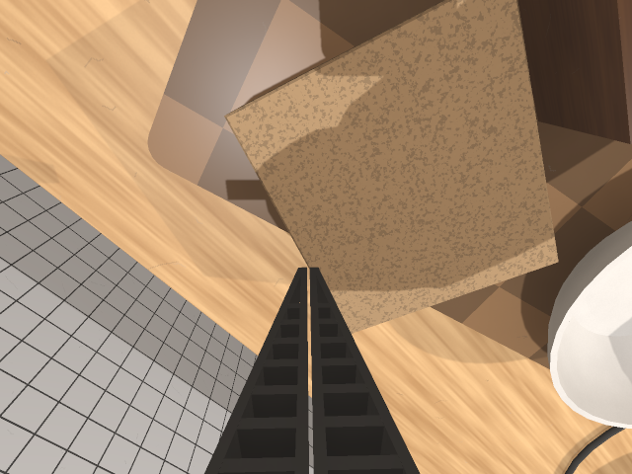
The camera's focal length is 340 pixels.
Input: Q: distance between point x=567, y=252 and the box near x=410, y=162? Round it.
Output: Around 0.12 m.
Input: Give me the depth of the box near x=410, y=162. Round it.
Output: Around 0.12 m.
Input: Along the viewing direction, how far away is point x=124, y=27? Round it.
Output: Around 0.13 m.
